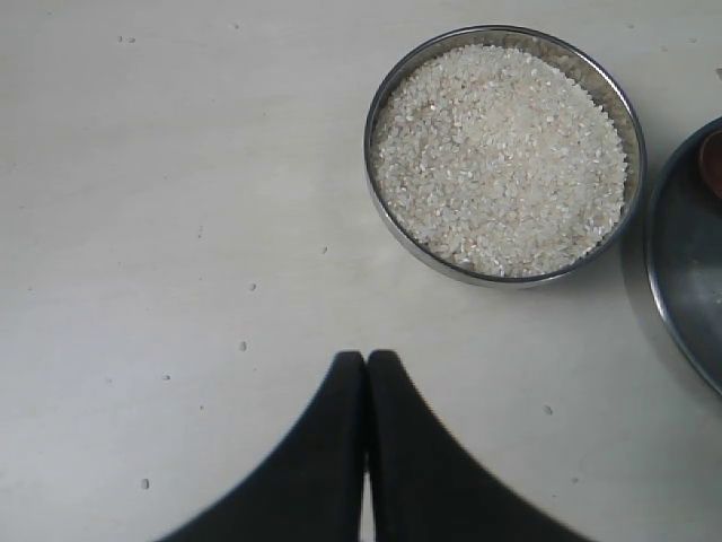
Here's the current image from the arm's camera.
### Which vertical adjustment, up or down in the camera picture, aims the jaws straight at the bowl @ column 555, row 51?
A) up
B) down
A)

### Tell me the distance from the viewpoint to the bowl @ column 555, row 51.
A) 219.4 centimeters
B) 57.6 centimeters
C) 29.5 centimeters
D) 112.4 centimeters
C)

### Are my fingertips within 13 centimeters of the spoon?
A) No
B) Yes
A)

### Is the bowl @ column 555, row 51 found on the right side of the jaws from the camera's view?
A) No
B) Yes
B)

